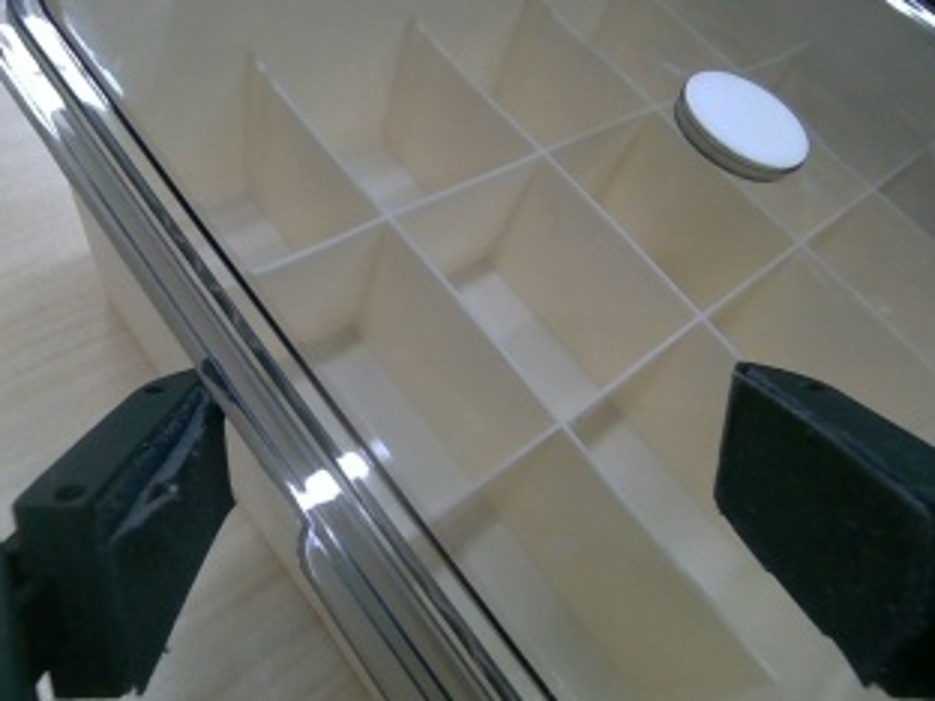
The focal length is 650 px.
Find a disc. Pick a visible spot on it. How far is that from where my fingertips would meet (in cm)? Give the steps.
Where the fingertips would meet: at (463, 403), depth: about 11.4 cm
Disc: at (744, 124), depth: about 16.2 cm
Ahead = object depth - fingertip depth = 16.2 - 11.4 = 4.8 cm
Right of the fingertips: about 7.5 cm
Down from the fingertips: about -6.7 cm
Straight-line distance = sqrt(ahead^2 + right^2 + down^2) = sqrt(4.8^2 + 7.5^2 + (-6.7)^2) = 11.1 cm
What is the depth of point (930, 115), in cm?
24.5
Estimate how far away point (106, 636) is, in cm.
6.4
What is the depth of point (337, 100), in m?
0.204
